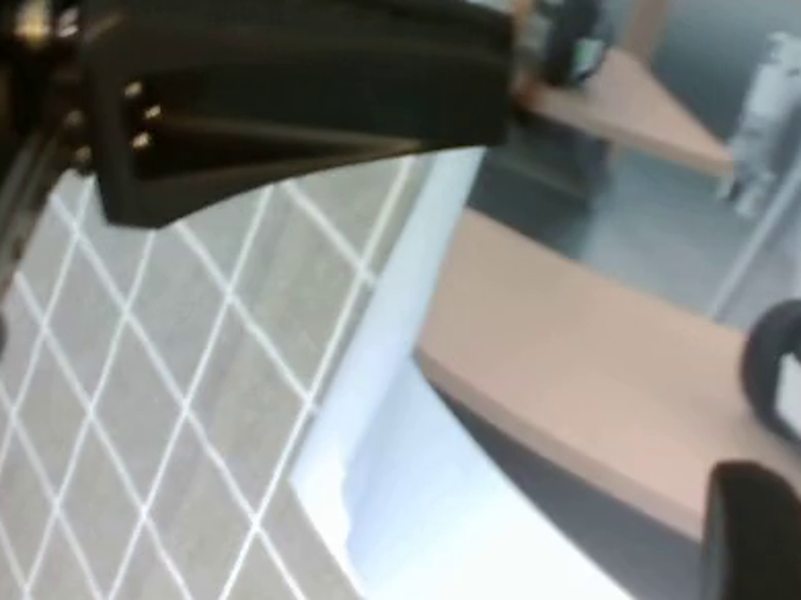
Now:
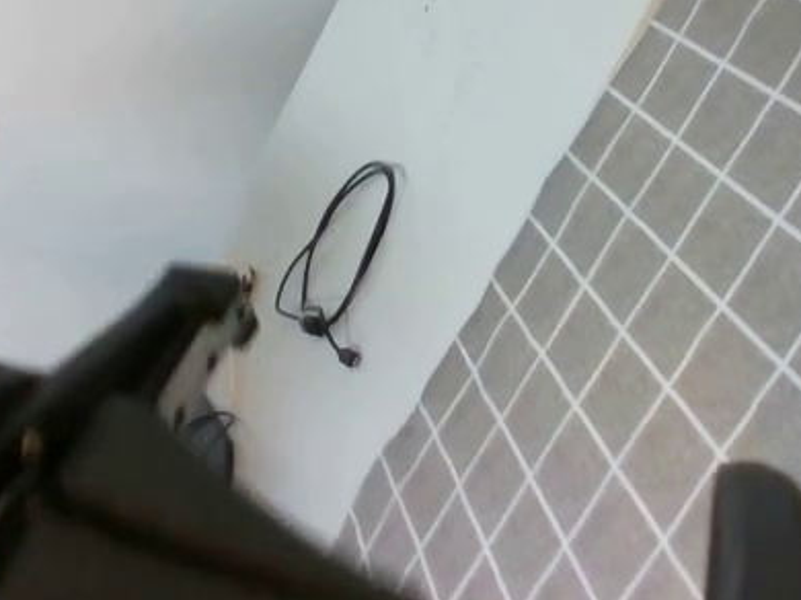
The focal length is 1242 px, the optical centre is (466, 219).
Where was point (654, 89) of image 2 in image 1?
out of view
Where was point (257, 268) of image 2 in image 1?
out of view
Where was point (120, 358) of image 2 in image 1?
moved
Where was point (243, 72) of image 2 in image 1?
out of view
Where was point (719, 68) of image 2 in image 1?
out of view
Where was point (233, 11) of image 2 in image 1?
out of view
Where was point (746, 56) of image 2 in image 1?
out of view
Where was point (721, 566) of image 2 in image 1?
on the gripper
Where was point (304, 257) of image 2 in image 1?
out of view
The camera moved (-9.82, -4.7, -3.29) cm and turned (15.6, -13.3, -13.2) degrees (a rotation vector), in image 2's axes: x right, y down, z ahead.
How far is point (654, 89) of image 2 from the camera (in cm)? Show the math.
In image 1: out of view, so can't triangulate
Estimated depth ≈ 61.9 cm
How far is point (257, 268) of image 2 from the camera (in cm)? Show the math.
In image 1: out of view, so can't triangulate
Estimated depth ≈ 110.6 cm
